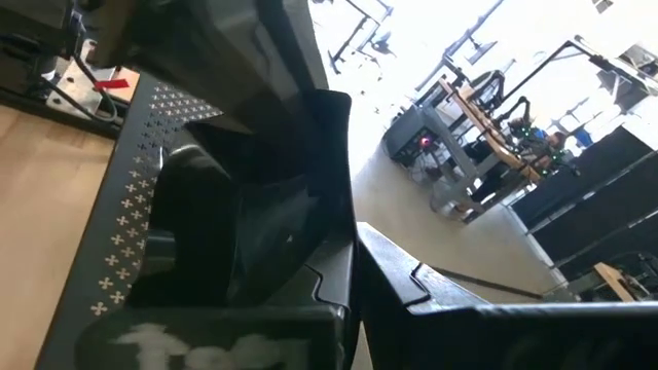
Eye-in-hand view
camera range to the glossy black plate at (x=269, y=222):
0.14 m.
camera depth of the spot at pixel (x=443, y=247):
2.86 m.
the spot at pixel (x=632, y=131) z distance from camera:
3.68 m.
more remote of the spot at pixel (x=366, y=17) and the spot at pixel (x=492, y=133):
The spot at pixel (x=366, y=17).
